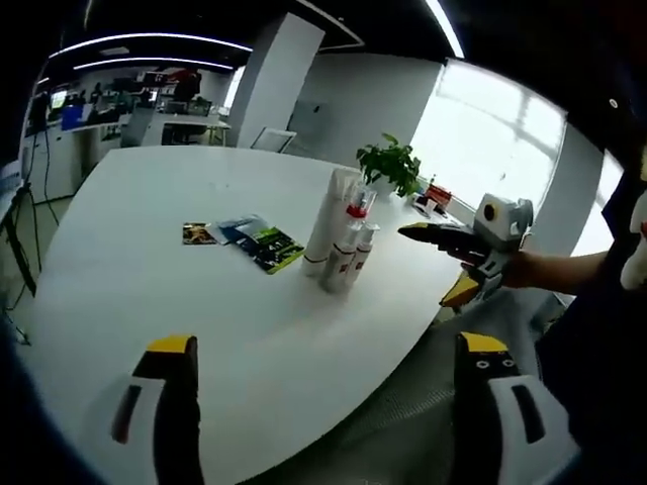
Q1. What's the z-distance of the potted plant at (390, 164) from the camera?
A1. approximately 101.3 centimetres

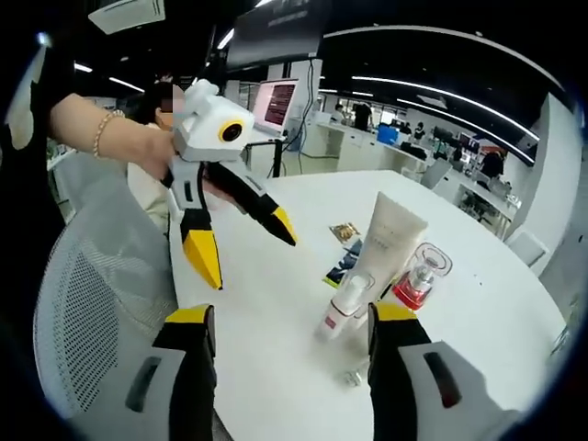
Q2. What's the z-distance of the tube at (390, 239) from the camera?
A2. approximately 17.0 centimetres

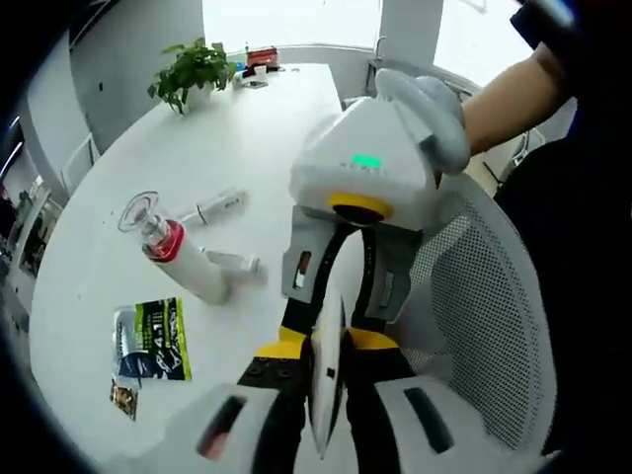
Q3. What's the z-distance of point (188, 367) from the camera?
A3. approximately 18.3 centimetres

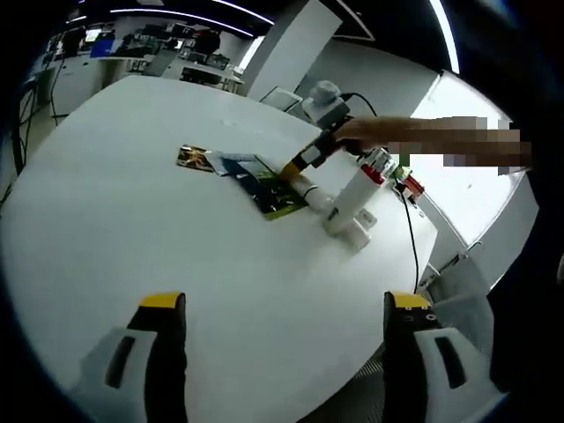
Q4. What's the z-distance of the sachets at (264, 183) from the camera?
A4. approximately 31.9 centimetres

